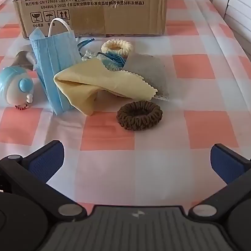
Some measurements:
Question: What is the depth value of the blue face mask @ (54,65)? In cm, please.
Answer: Roughly 22.6 centimeters.

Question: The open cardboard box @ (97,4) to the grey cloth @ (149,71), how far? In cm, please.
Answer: Roughly 14.4 centimeters.

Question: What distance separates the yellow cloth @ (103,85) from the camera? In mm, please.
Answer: Roughly 240 millimeters.

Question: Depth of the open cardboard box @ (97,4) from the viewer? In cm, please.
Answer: Roughly 33.0 centimeters.

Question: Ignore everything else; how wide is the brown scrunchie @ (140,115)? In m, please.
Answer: Roughly 0.049 meters.

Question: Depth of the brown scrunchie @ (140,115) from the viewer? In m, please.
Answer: Roughly 0.248 meters.

